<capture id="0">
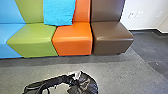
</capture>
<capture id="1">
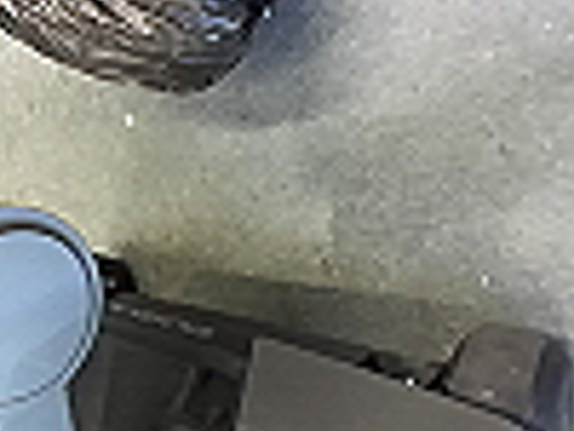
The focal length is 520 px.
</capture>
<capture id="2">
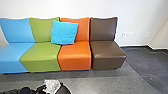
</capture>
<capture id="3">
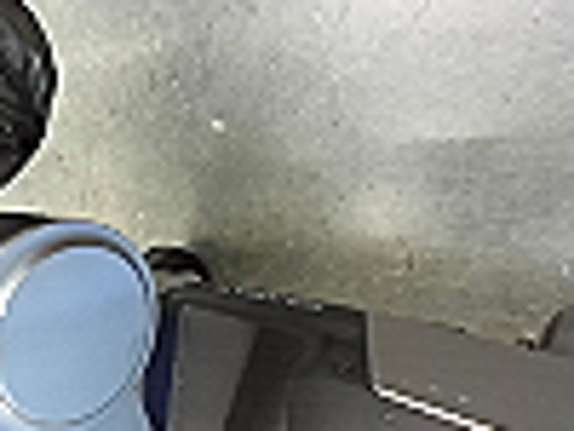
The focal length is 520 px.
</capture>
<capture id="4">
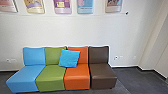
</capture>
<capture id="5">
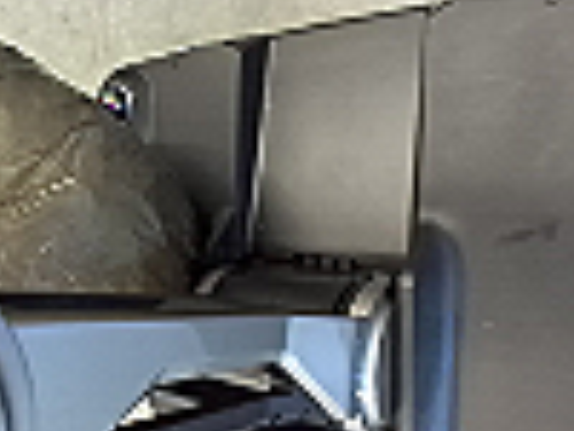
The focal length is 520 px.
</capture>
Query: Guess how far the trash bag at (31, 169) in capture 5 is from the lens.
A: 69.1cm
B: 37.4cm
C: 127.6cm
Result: B
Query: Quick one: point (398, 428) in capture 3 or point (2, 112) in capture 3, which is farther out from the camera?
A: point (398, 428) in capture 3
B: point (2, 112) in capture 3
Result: B
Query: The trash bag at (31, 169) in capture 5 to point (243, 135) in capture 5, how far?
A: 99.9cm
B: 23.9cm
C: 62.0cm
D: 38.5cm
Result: B
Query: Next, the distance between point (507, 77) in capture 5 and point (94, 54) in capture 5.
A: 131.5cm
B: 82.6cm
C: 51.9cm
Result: B
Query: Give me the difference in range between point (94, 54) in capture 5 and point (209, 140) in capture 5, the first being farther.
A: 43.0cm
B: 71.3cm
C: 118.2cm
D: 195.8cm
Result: A
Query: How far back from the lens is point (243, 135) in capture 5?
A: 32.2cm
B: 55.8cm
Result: B
